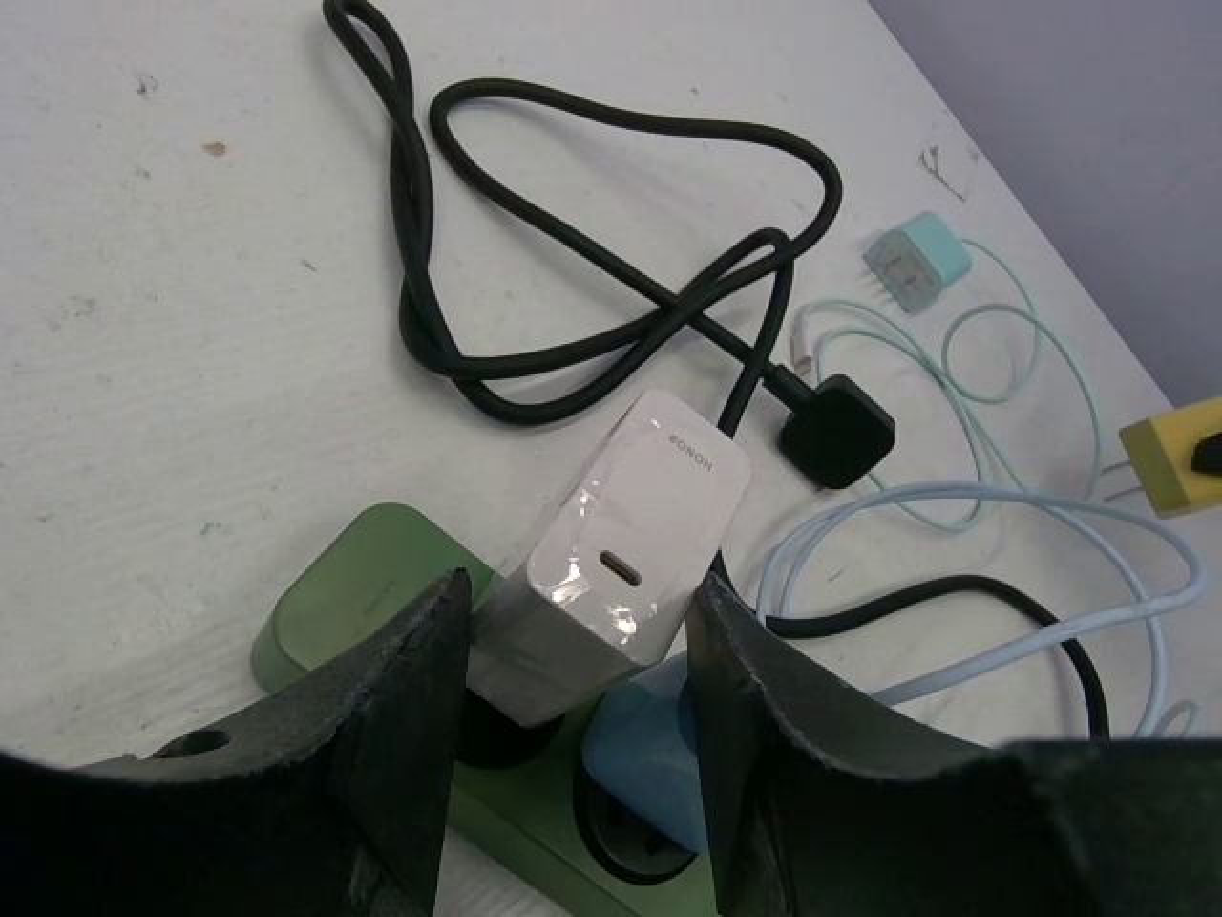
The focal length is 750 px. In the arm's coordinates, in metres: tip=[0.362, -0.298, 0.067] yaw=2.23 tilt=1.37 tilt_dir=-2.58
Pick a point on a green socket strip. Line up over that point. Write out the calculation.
Green socket strip: at (392, 553)
Going straight down, the gripper lands at: (582, 587)
Offset right in the picture ~ -0.032 m
Offset up in the picture ~ 0.015 m
Picture right, in the arm's axes = (cos(yaw), sin(yaw)) = (cos(2.23), sin(2.23)) = (-0.612, 0.790)
Picture up, in the arm's axes = (-sin(yaw), cos(yaw)) = (-0.790, -0.612)
Move = offset right * picture right + offset up * picture up = -0.032 * (-0.612, 0.790) + 0.015 * (-0.790, -0.612) = (0.008, -0.034) m
Target = tip + move = (0.362, -0.298) + (0.008, -0.034) = (0.370, -0.332) m
Distance to move = sqrt(0.008**2 + (-0.034)**2) = 0.035 m
Lined up to begin with (within 0.02 m)? 0.035 >= 0.02, so no
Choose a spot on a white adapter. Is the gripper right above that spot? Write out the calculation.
White adapter: at (592, 610)
Going straight down, the gripper lands at: (582, 587)
Offset right in the picture ~ -0.008 m
Offset up in the picture ~ -0.012 m
Picture right, in the arm's axes = (cos(yaw), sin(yaw)) = (cos(2.23), sin(2.23)) = (-0.612, 0.790)
Picture up, in the arm's axes = (-sin(yaw), cos(yaw)) = (-0.790, -0.612)
Move = offset right * picture right + offset up * picture up = -0.008 * (-0.612, 0.790) + (-0.012) * (-0.790, -0.612) = (0.014, 0.001) m
Target = tip + move = (0.362, -0.298) + (0.014, 0.001) = (0.376, -0.297) m
Distance to move = sqrt(0.014**2 + 0.001**2) = 0.014 m
Lined up (within 0.02 m)? 0.014 < 0.02, so yes
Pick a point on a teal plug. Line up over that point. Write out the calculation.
Teal plug: at (919, 256)
Going straight down, the gripper lands at: (582, 587)
Offset right in the picture ~ 0.205 m
Offset up in the picture ~ 0.225 m
Picture right, in the arm's axes = (cos(yaw), sin(yaw)) = (cos(2.23), sin(2.23)) = (-0.612, 0.790)
Picture up, in the arm's axes = (-sin(yaw), cos(yaw)) = (-0.790, -0.612)
Move = offset right * picture right + offset up * picture up = 0.205 * (-0.612, 0.790) + 0.225 * (-0.790, -0.612) = (-0.303, 0.024) m
Target = tip + move = (0.362, -0.298) + (-0.303, 0.024) = (0.059, -0.274) m
Distance to move = sqrt((-0.303)**2 + 0.024**2) = 0.304 m
Lined up to begin with (within 0.02 m)? 0.304 >= 0.02, so no
